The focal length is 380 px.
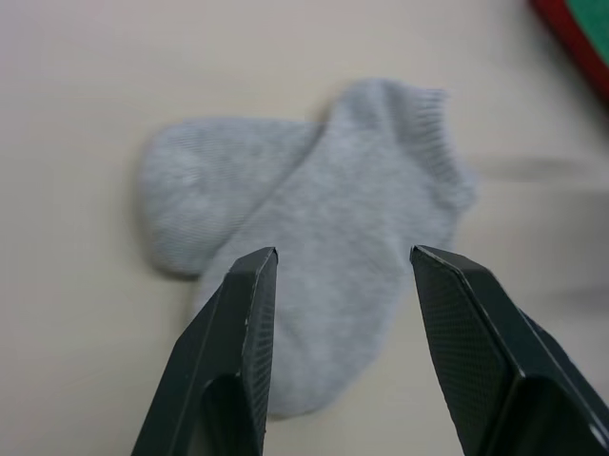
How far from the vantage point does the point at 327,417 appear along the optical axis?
0.463ft

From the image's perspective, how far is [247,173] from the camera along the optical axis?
16.8cm

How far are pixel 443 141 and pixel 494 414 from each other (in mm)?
171

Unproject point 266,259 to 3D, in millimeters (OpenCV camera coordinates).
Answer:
(-8, 8, 88)

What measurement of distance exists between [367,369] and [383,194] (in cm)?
8.3

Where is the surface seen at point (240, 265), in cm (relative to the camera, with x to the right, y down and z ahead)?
(-1.4, 0.9, 8.4)

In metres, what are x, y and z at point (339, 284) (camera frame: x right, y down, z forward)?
(0.016, 0.025, 0.164)

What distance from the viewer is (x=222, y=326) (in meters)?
0.065

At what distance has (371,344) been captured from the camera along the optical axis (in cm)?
15.7

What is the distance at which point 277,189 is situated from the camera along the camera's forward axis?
168mm

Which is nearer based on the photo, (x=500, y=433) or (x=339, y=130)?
(x=500, y=433)

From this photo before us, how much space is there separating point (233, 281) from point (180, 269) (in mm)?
80

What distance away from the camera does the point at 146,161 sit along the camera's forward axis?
0.155 m

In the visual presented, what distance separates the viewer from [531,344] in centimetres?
5.9

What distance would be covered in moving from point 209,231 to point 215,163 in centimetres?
3.1

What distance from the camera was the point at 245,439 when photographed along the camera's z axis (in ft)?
0.205

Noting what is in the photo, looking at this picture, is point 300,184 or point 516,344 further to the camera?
point 300,184

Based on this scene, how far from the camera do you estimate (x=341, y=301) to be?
6.35 inches

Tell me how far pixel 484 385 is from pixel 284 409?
0.096 meters

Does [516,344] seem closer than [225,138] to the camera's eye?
Yes

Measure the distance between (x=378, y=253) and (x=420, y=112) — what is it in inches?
3.48
